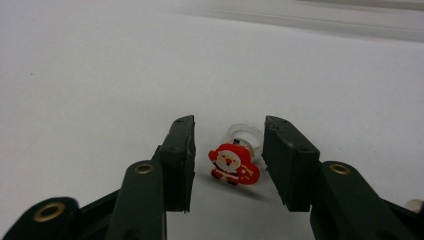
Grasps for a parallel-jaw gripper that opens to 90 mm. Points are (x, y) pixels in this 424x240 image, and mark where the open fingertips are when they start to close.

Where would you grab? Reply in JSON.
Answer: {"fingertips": [[187, 165], [282, 174]]}

